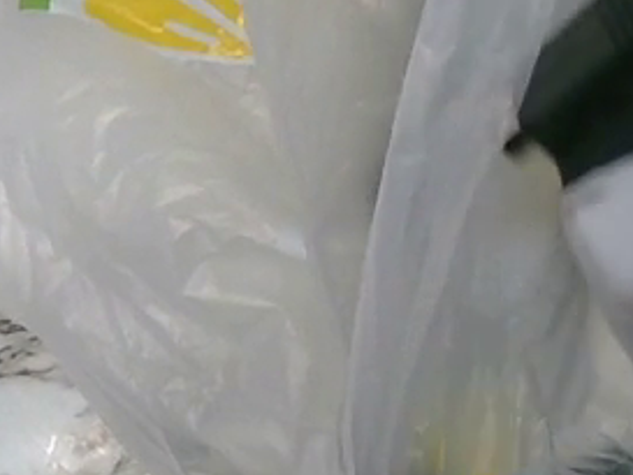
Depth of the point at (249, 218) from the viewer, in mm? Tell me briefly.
The z-distance from the camera to the point at (249, 218) is 257 mm.
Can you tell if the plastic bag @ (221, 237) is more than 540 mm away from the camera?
No.
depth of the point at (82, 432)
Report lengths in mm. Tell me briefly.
The point at (82, 432) is at a depth of 279 mm.
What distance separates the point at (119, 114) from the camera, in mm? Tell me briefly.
The point at (119, 114) lies at roughly 263 mm from the camera.
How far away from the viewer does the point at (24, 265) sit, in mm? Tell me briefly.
The distance from the camera to the point at (24, 265) is 265 mm.
